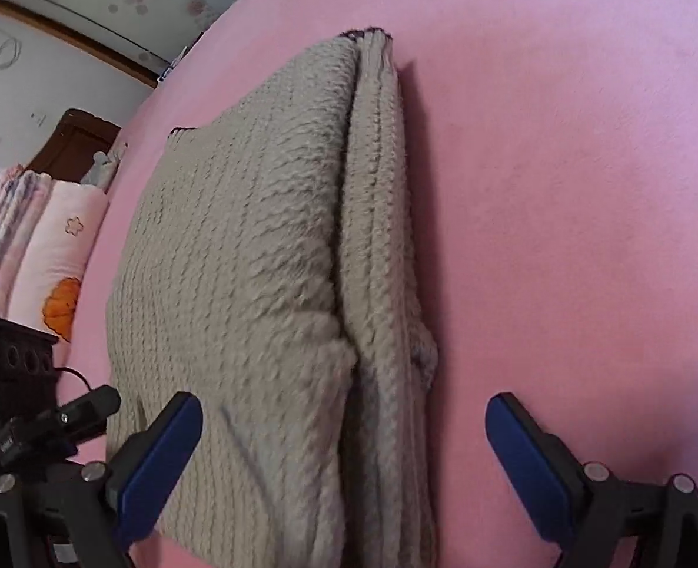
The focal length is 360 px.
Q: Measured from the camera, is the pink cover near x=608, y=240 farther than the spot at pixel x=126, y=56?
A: no
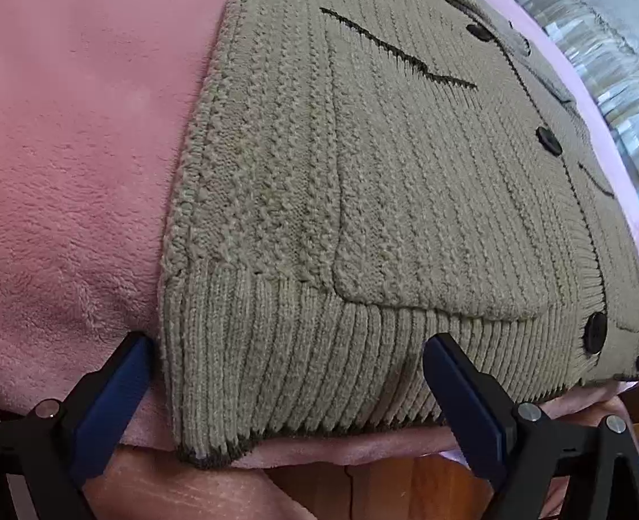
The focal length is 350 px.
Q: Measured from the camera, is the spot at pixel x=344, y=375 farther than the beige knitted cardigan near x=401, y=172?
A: no
